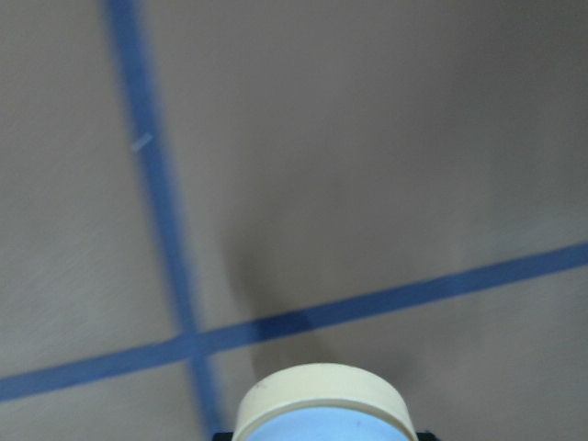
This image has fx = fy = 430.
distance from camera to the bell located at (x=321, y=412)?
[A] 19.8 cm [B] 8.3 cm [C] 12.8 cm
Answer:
C
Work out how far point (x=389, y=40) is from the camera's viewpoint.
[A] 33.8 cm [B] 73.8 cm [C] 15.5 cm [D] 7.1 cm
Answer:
C
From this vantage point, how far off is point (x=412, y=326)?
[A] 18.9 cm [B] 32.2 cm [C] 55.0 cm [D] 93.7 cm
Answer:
A
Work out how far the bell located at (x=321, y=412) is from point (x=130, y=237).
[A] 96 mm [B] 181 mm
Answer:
A
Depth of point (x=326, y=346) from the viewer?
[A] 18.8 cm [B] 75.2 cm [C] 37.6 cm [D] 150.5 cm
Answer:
A
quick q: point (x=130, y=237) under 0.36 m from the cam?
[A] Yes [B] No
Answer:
A
